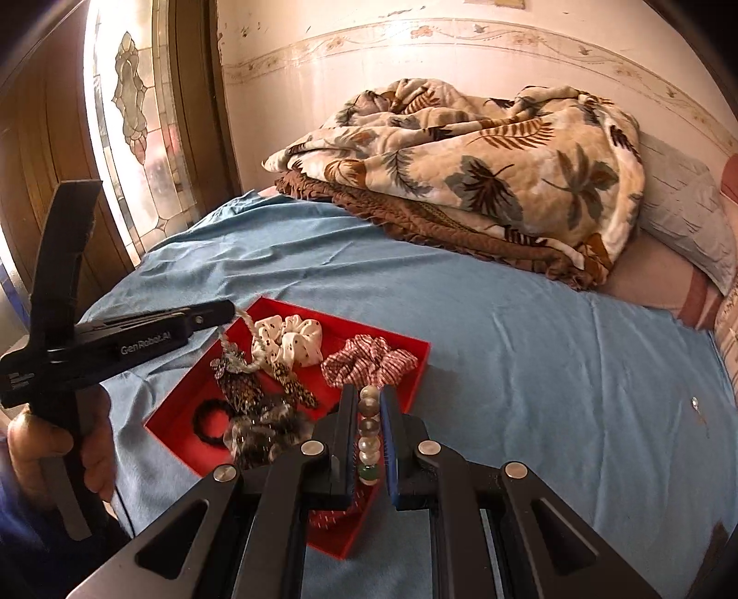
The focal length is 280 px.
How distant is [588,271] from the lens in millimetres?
412

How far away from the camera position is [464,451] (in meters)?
0.245

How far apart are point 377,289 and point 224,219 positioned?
455 millimetres

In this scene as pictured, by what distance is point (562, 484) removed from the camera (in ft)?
0.647

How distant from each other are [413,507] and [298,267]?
0.463 m

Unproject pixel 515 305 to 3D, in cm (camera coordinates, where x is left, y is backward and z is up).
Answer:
(-23.7, -40.0, 2.1)

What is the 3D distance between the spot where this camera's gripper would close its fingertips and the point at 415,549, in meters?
0.168

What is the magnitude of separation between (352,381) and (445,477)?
0.215 m

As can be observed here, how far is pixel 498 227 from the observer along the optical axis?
0.457 metres

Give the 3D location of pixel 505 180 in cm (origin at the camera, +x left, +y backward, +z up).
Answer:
(-23.9, -39.4, 23.3)

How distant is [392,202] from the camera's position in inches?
22.02

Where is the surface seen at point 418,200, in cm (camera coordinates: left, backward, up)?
(-10.4, -50.1, 22.6)

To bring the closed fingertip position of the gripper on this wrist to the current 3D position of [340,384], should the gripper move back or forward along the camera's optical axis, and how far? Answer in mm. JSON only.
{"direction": "forward", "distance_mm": 150}

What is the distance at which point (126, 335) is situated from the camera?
9.6 centimetres

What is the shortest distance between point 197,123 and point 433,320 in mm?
1157

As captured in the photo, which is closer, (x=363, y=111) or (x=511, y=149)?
(x=511, y=149)

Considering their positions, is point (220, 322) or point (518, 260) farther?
point (518, 260)

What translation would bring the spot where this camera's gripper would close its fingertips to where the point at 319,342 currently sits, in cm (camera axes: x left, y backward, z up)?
(5.4, -20.7, 0.8)

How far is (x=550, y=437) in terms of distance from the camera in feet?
0.786

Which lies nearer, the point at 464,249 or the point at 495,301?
the point at 495,301

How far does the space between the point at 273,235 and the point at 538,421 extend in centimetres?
58.9

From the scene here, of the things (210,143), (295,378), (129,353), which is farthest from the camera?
(210,143)

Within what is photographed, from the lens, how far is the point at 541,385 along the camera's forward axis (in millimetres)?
290

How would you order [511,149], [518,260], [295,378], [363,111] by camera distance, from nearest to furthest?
[295,378]
[511,149]
[518,260]
[363,111]

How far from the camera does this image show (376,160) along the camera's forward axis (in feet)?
1.671

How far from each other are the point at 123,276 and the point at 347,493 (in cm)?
112.7

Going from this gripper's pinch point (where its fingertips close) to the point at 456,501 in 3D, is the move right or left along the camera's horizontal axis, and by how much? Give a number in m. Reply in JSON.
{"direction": "right", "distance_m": 0.022}
